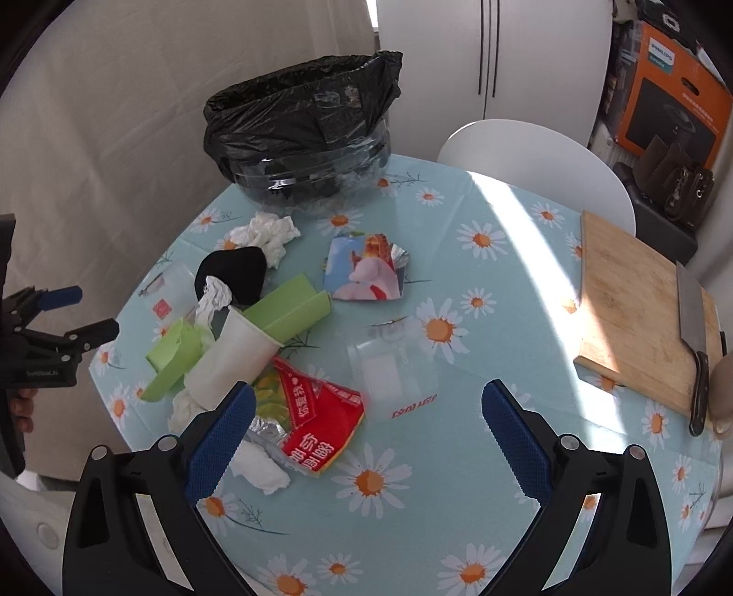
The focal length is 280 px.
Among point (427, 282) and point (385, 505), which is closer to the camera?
point (385, 505)

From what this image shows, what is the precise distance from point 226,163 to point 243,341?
0.23m

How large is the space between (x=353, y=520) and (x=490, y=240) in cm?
33.1

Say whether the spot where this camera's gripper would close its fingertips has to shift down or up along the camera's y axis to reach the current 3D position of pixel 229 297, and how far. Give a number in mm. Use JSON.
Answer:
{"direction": "up", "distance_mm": 44}

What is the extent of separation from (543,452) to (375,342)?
0.681 feet

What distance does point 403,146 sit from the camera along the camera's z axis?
1.33 meters

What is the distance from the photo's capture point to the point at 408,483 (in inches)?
7.68

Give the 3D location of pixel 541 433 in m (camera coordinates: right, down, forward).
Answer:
(0.055, 0.040, 0.068)

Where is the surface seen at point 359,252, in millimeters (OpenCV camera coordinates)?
(-6, -54, 287)

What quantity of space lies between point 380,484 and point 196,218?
1.581 feet

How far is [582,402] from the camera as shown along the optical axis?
0.664 ft

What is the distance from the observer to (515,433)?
0.254 ft

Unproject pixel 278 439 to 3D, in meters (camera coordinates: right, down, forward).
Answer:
(-0.073, 0.113, 0.210)

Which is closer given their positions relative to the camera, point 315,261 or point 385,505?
point 385,505

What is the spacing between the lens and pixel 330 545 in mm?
170

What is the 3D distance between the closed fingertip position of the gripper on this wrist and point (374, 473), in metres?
0.13

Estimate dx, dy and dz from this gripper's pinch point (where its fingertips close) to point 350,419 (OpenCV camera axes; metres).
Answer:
(-0.013, 0.055, 0.084)

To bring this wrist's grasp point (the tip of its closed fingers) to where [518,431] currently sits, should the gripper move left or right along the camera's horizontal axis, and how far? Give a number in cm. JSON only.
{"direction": "right", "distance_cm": 4.9}

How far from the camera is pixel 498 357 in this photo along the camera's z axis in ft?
0.79

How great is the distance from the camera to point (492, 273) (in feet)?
0.95

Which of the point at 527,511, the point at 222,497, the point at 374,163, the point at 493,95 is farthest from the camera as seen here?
the point at 493,95

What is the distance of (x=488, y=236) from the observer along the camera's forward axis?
31.7 centimetres

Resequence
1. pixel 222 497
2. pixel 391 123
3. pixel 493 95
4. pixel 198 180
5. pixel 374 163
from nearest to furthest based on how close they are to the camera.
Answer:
pixel 222 497
pixel 374 163
pixel 198 180
pixel 493 95
pixel 391 123

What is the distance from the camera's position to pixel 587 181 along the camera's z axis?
328 millimetres

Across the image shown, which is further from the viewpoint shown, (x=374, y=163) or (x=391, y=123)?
(x=391, y=123)

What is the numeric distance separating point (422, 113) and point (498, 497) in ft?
4.75
